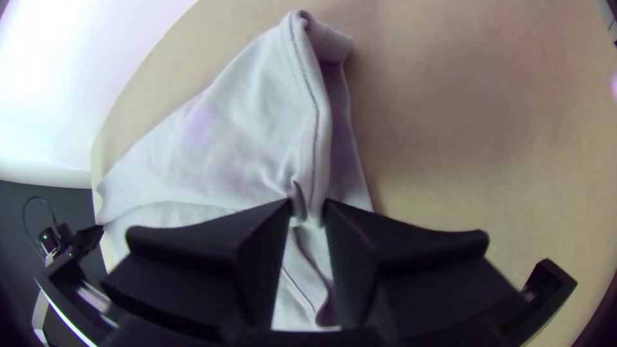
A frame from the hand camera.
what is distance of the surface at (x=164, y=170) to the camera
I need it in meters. ~0.187 m
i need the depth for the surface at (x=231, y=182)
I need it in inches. ~5.6 in
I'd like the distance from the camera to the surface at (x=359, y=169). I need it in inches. ~4.7 in
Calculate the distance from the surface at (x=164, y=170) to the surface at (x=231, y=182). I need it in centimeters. ~10.1 cm
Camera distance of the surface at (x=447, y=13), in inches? ~4.1 in
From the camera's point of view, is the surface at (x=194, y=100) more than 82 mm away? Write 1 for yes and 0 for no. 1
